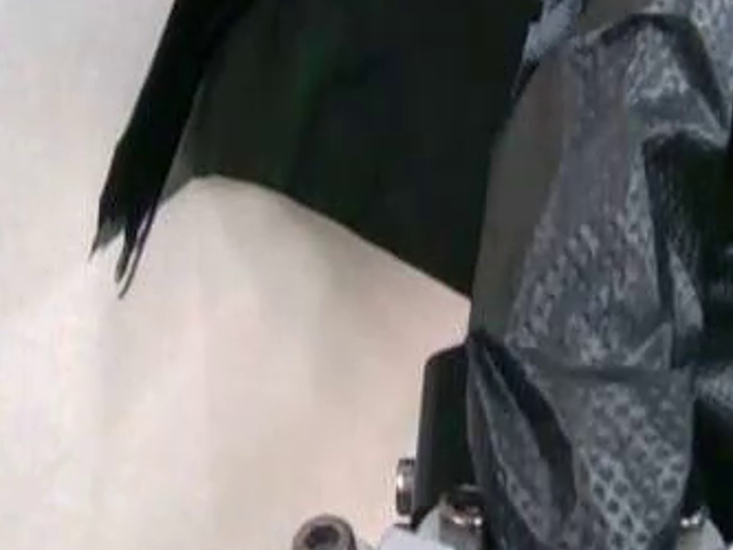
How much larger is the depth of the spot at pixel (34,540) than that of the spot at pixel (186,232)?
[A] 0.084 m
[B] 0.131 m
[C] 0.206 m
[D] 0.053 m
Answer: D
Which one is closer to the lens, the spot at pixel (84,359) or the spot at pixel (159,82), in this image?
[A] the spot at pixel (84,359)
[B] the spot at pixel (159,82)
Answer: B
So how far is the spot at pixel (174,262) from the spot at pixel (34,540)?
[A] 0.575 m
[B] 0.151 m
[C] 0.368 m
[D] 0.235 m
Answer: B
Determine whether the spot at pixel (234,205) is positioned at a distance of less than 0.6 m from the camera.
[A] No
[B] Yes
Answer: B
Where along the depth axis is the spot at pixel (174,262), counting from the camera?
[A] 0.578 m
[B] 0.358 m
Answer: B
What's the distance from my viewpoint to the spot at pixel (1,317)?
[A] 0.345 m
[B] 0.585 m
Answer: A
